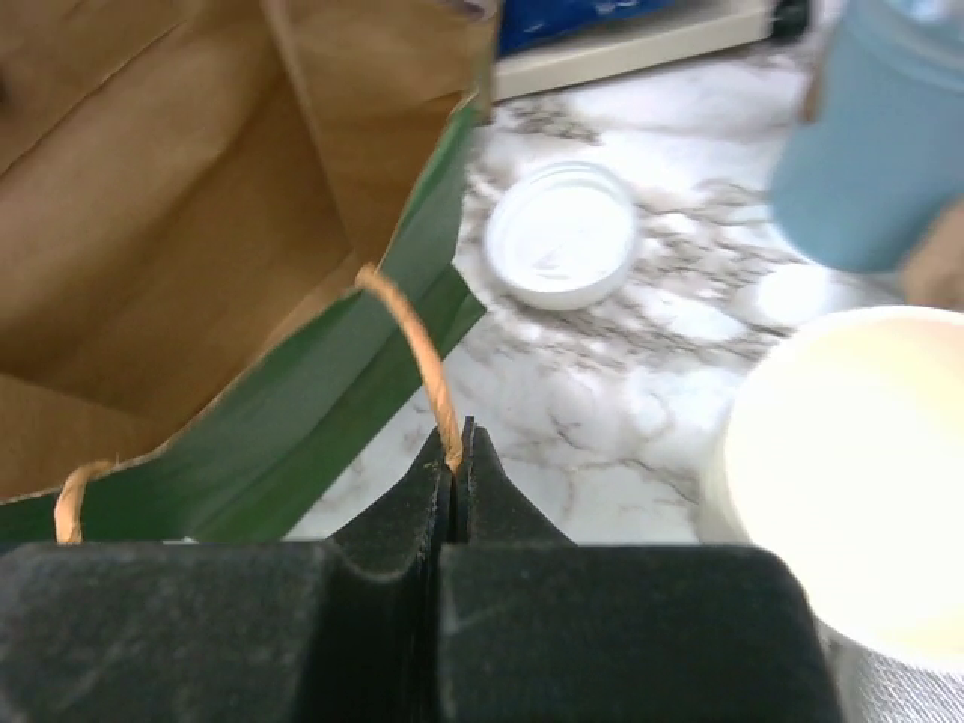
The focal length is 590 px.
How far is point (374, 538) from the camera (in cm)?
8.1
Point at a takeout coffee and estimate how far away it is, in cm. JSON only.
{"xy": [866, 143], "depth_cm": 26.8}
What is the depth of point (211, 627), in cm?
3.1
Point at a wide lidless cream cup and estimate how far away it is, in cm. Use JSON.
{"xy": [851, 467], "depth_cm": 15.3}
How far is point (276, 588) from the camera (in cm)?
3.3
